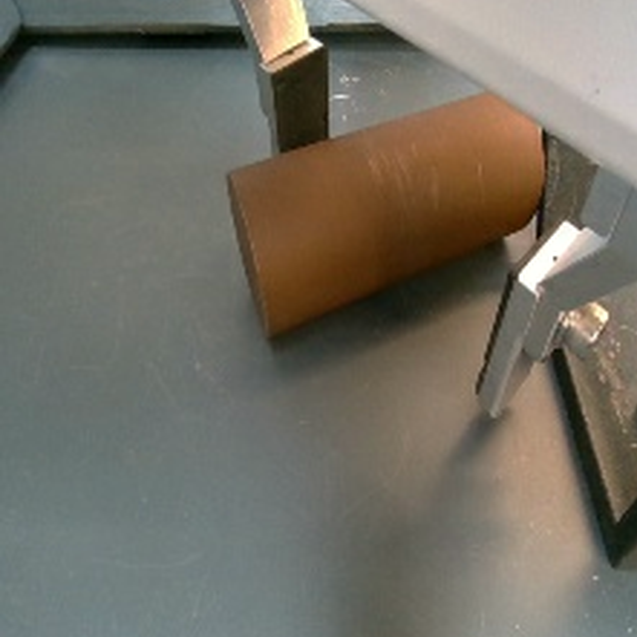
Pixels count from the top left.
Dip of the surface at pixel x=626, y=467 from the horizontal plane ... 1 degree
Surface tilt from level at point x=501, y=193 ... 70 degrees
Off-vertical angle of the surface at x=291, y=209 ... 59 degrees
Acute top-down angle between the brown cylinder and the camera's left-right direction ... 19 degrees
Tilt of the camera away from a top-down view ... 45 degrees
